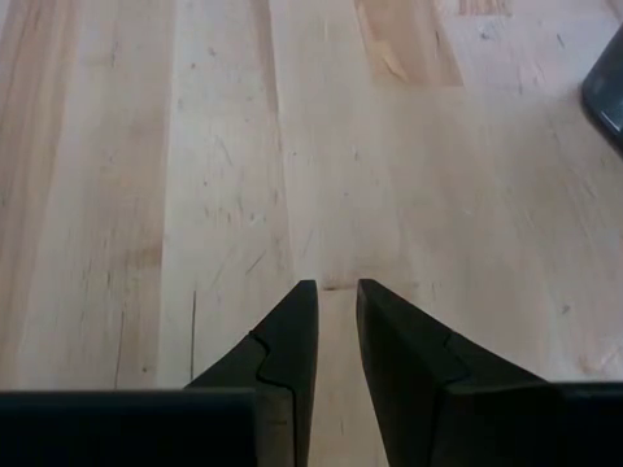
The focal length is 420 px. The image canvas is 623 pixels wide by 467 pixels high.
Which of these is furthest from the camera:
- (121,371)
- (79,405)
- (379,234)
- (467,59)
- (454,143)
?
(467,59)

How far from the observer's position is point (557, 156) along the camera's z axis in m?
0.18

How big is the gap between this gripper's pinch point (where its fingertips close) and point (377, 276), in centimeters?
4.4

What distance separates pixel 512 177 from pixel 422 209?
43 millimetres

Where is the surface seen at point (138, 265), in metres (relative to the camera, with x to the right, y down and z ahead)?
(-0.060, 0.011, 0.146)

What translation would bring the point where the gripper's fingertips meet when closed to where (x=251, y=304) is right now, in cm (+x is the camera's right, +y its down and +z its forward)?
(-2.9, 0.6, 3.4)

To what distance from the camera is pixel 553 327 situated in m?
0.15

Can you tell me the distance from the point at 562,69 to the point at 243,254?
0.18m

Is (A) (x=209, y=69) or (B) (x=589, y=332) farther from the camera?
(A) (x=209, y=69)

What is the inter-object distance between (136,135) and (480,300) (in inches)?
5.76

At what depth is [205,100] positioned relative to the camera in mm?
180

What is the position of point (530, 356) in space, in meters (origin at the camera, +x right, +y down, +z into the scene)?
(0.074, 0.041, 0.143)

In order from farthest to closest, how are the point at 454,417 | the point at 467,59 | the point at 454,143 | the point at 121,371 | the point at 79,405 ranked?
the point at 467,59 > the point at 454,143 > the point at 121,371 > the point at 454,417 > the point at 79,405

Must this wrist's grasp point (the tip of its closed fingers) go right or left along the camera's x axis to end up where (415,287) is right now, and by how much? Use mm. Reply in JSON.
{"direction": "right", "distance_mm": 28}

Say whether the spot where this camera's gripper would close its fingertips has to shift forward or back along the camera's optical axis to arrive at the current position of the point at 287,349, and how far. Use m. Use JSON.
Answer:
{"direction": "back", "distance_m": 0.040}

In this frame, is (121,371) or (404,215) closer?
(121,371)

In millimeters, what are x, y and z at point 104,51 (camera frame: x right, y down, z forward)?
(-94, -82, 188)

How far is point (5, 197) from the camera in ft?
0.51

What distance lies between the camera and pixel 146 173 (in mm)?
162

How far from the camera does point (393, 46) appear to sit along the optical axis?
0.20 meters

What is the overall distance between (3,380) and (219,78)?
0.14m

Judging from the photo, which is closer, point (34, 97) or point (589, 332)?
point (589, 332)

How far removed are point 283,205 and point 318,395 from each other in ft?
0.23

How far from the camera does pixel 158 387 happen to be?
0.13 m

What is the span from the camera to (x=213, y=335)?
138 mm

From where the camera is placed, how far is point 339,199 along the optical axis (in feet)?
0.54

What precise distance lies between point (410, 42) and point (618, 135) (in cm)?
10.1
